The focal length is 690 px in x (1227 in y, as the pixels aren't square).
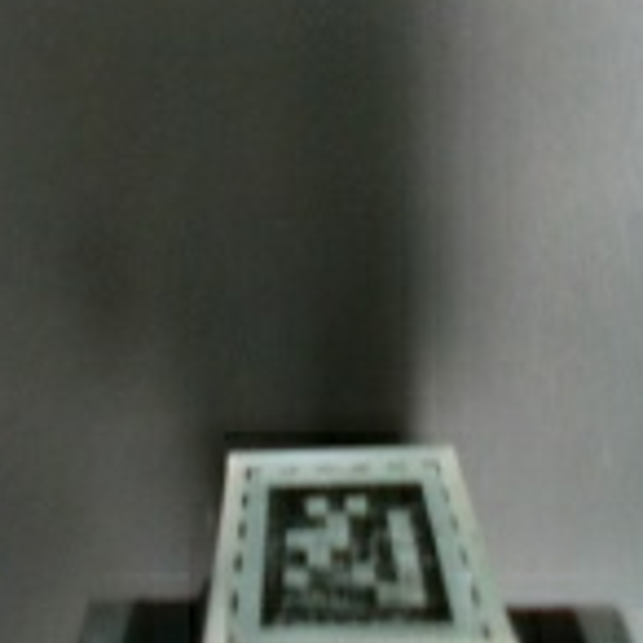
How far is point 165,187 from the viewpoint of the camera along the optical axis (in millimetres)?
104

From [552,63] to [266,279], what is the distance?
0.047 metres

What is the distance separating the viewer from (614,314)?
0.366 feet

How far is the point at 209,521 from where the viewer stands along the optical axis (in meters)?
0.114

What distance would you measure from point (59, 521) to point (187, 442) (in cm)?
2.2

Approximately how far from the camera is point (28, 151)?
0.102m

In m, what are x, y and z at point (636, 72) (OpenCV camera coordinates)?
(0.047, -0.021, 0.105)

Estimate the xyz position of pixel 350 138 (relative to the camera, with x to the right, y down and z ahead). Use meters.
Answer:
(0.004, -0.015, 0.104)

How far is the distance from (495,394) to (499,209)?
0.056 ft

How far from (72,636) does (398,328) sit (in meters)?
0.061

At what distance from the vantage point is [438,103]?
0.104 metres

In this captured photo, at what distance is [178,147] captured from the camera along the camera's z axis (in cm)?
10.3

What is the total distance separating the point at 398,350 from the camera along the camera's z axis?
11.0 cm

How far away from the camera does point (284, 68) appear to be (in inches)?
4.01

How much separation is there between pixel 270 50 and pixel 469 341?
40 mm

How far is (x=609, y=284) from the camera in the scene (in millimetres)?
111

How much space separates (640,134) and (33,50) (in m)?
0.091

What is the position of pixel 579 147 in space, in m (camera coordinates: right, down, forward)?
(0.039, -0.015, 0.106)
